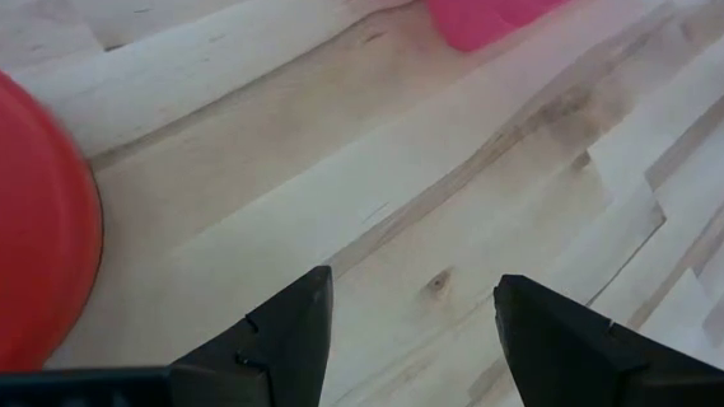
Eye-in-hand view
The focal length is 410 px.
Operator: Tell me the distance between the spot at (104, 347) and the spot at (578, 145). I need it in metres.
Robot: 0.300 m
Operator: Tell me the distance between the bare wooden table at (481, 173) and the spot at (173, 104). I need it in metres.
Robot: 0.172 m
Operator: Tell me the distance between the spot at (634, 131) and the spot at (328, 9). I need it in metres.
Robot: 0.248 m
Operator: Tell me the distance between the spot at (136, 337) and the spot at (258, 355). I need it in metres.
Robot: 0.144 m
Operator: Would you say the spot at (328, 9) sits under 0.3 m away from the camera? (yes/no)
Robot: yes
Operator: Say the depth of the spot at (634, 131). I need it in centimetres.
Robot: 30.9 cm
